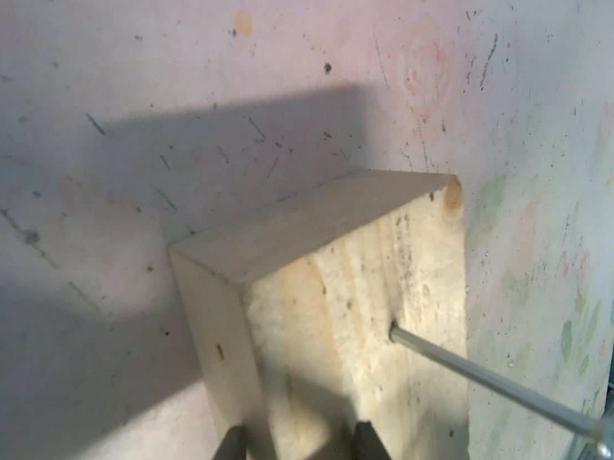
What's nearer the camera in this picture, the surface at column 325, row 374 or the surface at column 519, row 156?
A. the surface at column 519, row 156
B. the surface at column 325, row 374
-> B
Find the depth of the surface at column 307, row 365.
A. 40 millimetres
B. 80 millimetres
C. 57 millimetres
-> B
How far is the surface at column 424, row 69 from me, looking through this camera?
A. 89 millimetres
B. 272 millimetres
C. 51 millimetres
D. 155 millimetres
-> D
What's nearer the camera in this picture, the surface at column 568, row 393 or the surface at column 410, row 413?
A. the surface at column 568, row 393
B. the surface at column 410, row 413
-> B
What's the camera depth reading for the surface at column 296, row 34?
A. 112 millimetres
B. 44 millimetres
C. 70 millimetres
-> A
how far between the surface at column 325, row 374 and the surface at column 519, row 156
A. 95 millimetres
B. 205 millimetres
-> B
